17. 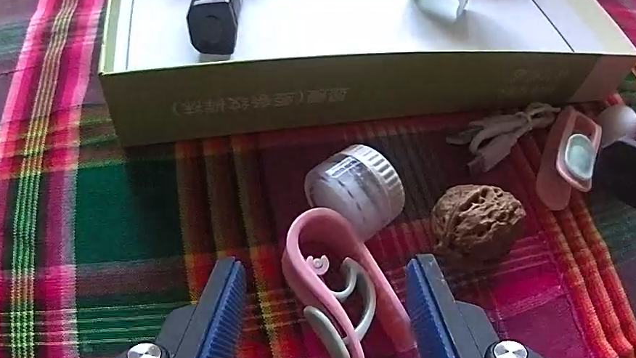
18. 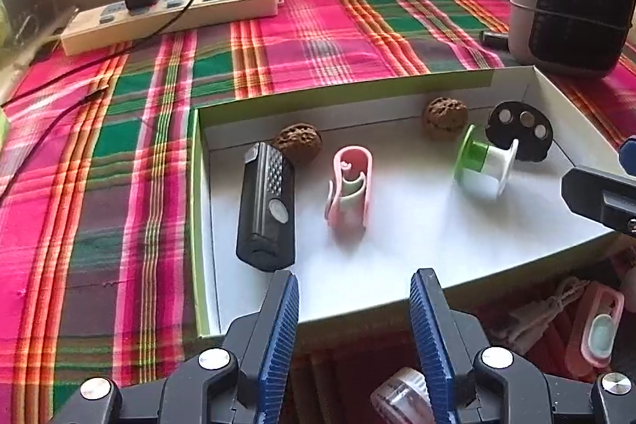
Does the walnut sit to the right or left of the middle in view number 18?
Right.

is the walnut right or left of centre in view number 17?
Right.

